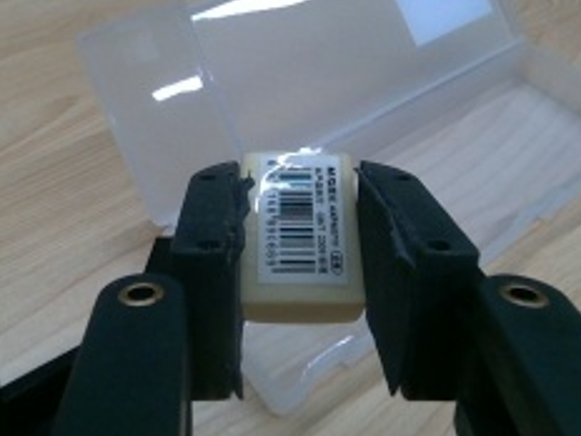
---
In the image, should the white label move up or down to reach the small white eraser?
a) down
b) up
a)
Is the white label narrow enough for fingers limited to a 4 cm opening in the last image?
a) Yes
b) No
a)
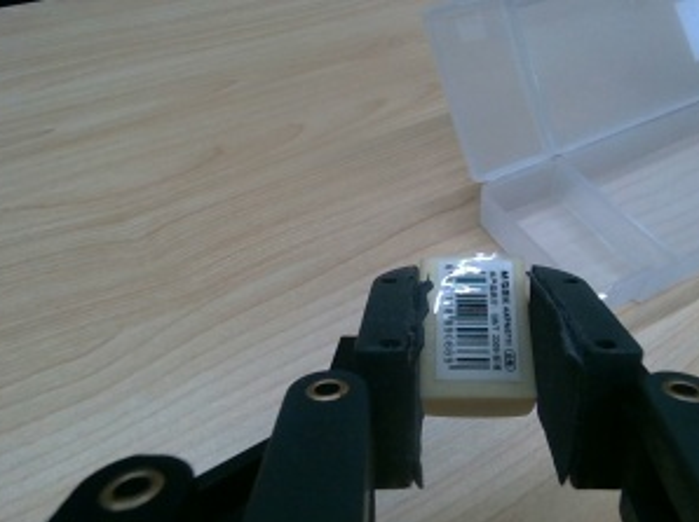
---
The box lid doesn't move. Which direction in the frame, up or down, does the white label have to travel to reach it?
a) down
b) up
b)
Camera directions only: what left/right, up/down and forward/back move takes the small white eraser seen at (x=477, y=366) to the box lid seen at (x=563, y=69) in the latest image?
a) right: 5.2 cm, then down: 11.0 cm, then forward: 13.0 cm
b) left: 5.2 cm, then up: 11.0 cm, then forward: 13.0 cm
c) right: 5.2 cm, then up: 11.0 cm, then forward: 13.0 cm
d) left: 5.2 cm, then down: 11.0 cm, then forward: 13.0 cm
c)
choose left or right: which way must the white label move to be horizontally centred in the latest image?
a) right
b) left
b)
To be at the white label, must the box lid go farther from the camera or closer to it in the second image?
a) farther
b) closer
b)
